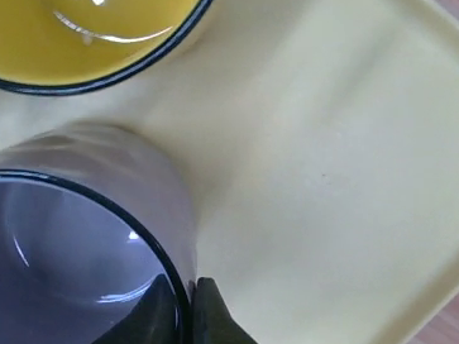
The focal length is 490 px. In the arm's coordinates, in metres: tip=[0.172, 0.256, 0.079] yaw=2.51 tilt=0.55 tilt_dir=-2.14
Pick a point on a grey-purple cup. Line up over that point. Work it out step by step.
Grey-purple cup: pixel (18, 257)
Where the gripper would land: (197, 225)
Gap right in the picture ≈ -0.067 m
Gap up in the picture ≈ -0.005 m
Picture right, in the arm's axes = (cos(yaw), sin(yaw)) = (cos(2.51), sin(2.51)) = (-0.807, 0.590)
Picture up, in the arm's axes = (-sin(yaw), cos(yaw)) = (-0.590, -0.807)
Move = gap right × picture right + gap up × picture up = -0.067 × (-0.807, 0.590) + (-0.005) × (-0.590, -0.807) = (0.057, -0.035) m
Goal = tip + move = (0.172, 0.256) + (0.057, -0.035) = (0.229, 0.221) m
Distance to move = √(0.057² + (-0.035)²) = 0.067 m
Lined up before moving (within 0.02 m)? 0.067 ≥ 0.02, so no
